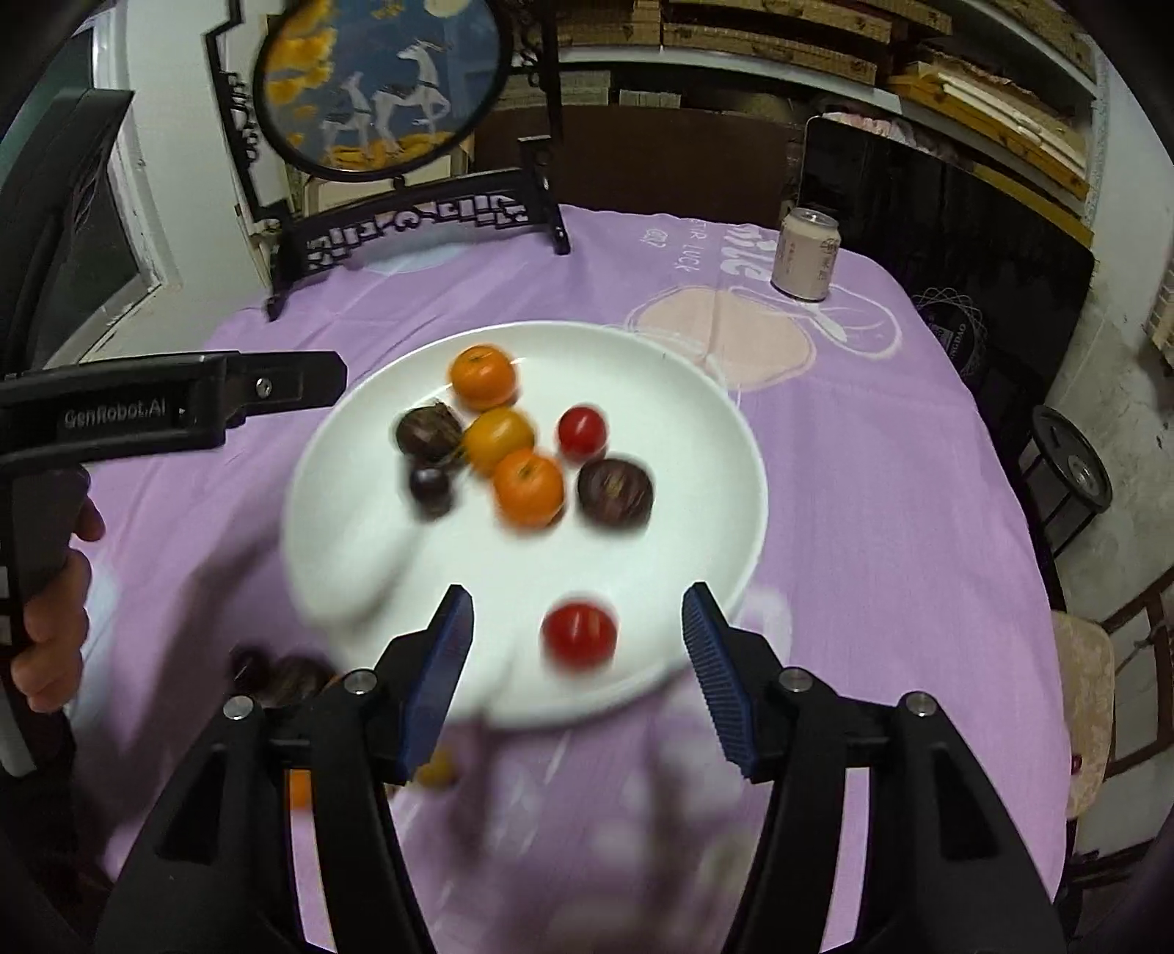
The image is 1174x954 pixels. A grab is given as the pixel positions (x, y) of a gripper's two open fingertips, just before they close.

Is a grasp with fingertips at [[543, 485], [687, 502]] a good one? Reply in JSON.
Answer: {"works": false, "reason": "blocked"}

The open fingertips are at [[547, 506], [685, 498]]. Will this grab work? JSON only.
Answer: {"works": false, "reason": "blocked"}

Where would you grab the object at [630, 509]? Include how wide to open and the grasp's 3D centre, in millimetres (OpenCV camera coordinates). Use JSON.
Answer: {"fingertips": [[602, 563], [624, 449]], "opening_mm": 74, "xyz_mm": [17, 11, 234]}

